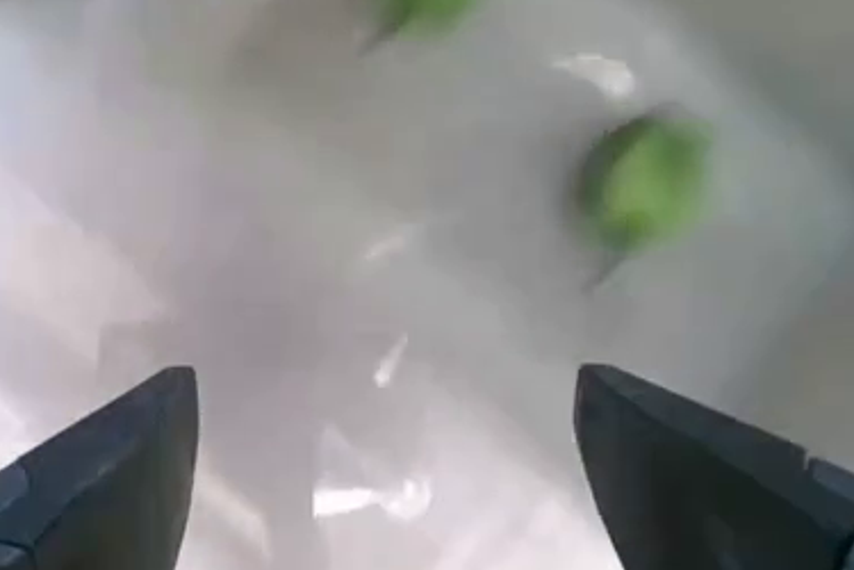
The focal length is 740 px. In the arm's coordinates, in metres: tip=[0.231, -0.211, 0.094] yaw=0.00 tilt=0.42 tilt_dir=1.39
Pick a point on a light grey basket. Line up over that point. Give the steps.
Light grey basket: at (682, 64)
Spot straight below the gripper: (337, 358)
Error right in the picture ≈ 0.102 m
Error up in the picture ≈ 0.087 m
Picture right, in the arm's axes = (cos(yaw), sin(yaw)) = (cos(0.00), sin(0.00)) = (1.000, 0.000)
Picture up, in the arm's axes = (-sin(yaw), cos(yaw)) = (0.000, 1.000)
Move = error right × picture right + error up × picture up = 0.102 × (1.000, 0.000) + 0.087 × (0.000, 1.000) = (0.102, 0.087) m
New position = tip + move = (0.231, -0.211) + (0.102, 0.087) = (0.333, -0.124) m
Distance to move = √(0.102² + 0.087²) = 0.134 m
Lined up before moving (within 0.02 m)? 0.134 ≥ 0.02, so no
